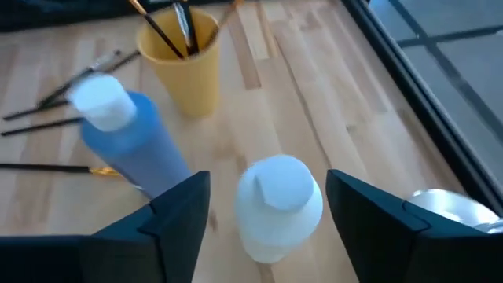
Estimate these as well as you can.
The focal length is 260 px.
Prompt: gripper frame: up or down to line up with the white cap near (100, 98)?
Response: Move the gripper up.

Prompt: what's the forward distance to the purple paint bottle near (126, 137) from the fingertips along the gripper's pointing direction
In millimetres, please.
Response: That'd be 52 mm.

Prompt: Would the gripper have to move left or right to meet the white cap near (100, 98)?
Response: Left for the white cap near (100, 98).

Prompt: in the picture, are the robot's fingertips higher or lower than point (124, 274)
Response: In the picture, the robot's fingertips appear higher than point (124, 274).

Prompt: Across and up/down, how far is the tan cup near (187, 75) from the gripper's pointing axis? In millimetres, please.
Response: It's 73 mm to the left and 27 mm up.

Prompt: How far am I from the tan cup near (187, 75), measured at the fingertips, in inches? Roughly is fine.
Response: Approximately 7 in.

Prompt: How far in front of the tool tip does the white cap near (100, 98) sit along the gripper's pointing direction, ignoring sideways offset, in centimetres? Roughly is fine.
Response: About 4 cm, forward only.

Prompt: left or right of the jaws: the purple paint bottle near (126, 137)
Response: Pretty sure it's left.

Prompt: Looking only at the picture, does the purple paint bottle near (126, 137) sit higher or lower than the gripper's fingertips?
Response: In the picture, the purple paint bottle near (126, 137) appears higher than the gripper's fingertips.

